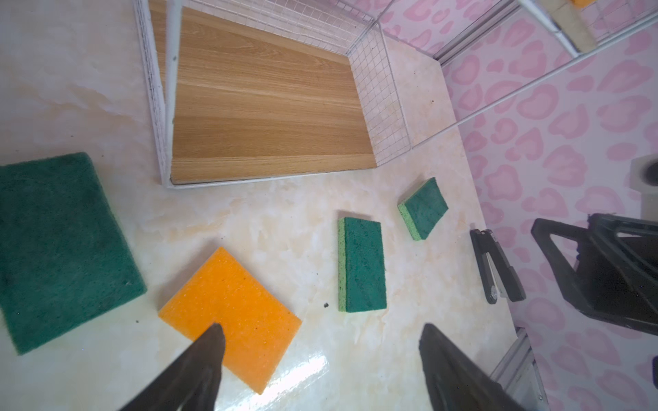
[request] The gripper must shift which way to line up with the dark green sponge at x=423, y=209, left or right?
[reply] right
[request] Does reaching the central yellow sponge at x=222, y=296 mean moving the hand left or right?
[reply] left
[request] Moving forward 60 cm along where it's aimed, does the hand stay short of the dark green sponge at x=423, y=209?
[reply] no
[request] tcp to the central yellow sponge at x=222, y=296 along the approach axis, how far
[reply] 9.8 cm
